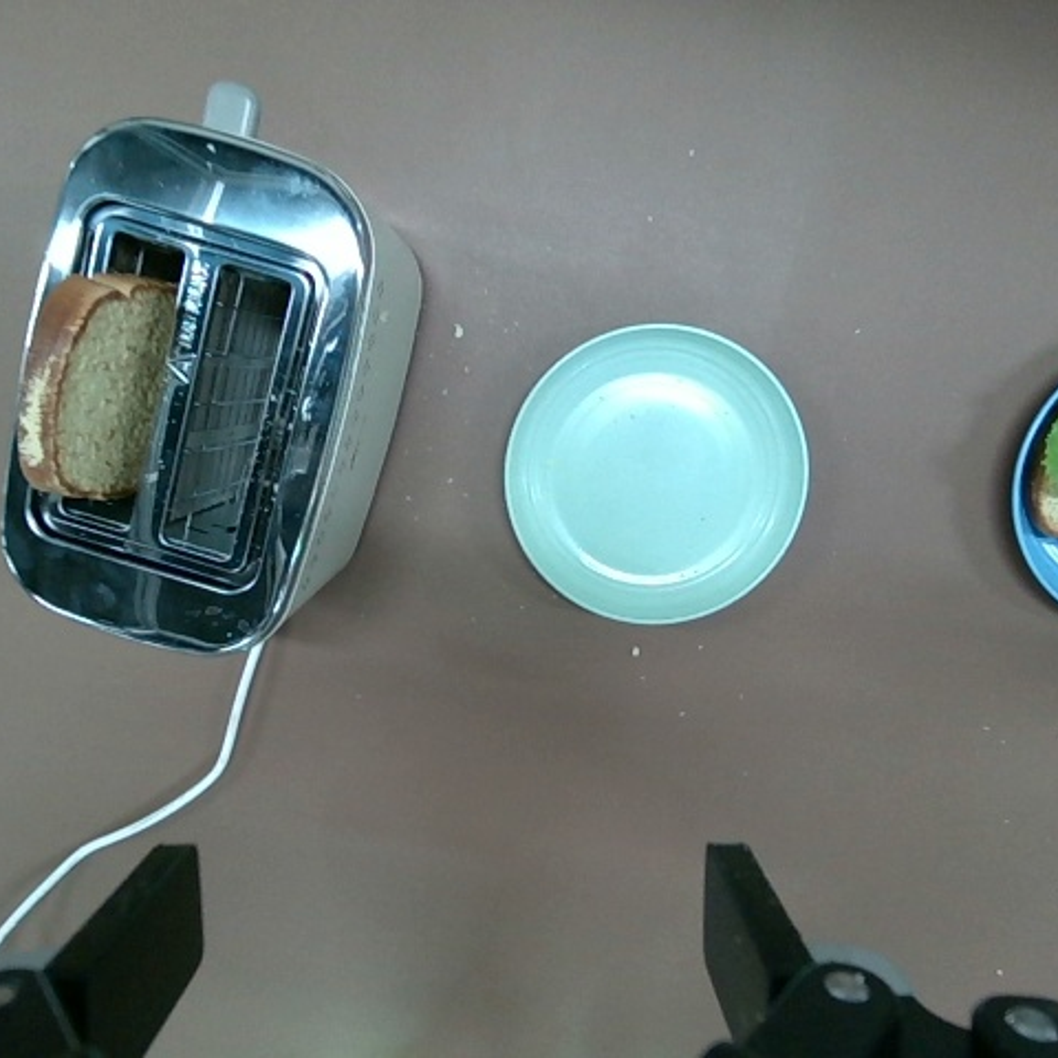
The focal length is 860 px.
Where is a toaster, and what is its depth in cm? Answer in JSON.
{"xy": [351, 355], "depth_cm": 40.3}
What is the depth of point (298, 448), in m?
0.41
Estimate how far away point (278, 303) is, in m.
0.44
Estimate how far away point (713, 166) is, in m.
0.55
